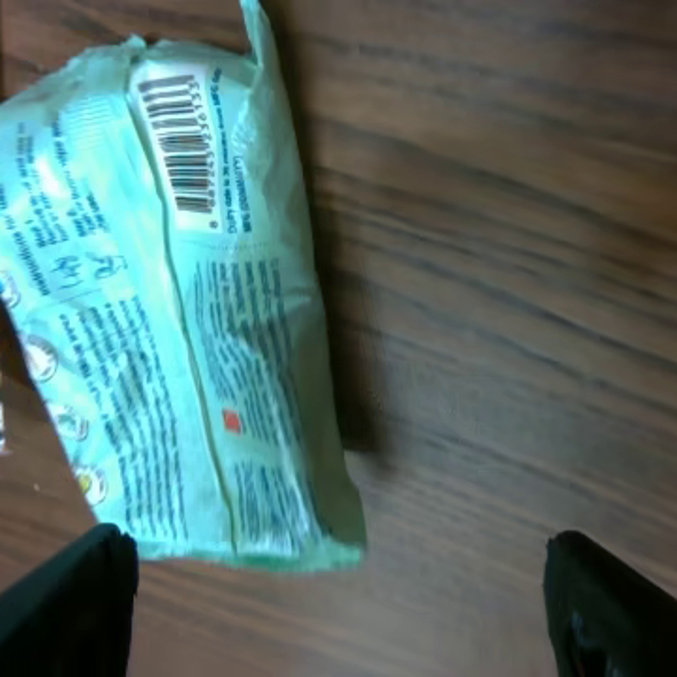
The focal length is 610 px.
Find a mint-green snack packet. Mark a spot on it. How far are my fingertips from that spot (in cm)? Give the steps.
Where the fingertips would meet: pixel (352, 559), depth ≈ 9.5 cm
Mint-green snack packet: pixel (123, 175), depth ≈ 11.5 cm
Forward = object depth - fingertip depth = 11.5 - 9.5 = 2.0 cm
Right of the fingertips ≈ -4.3 cm
Down from the fingertips ≈ -6.5 cm
Total distance = √(forward² + right² + down²) = √(2.0² + (-4.3)² + (-6.5)²) = 8.0 cm
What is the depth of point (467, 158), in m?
0.114
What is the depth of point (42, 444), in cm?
20.3
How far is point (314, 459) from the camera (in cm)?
13.3
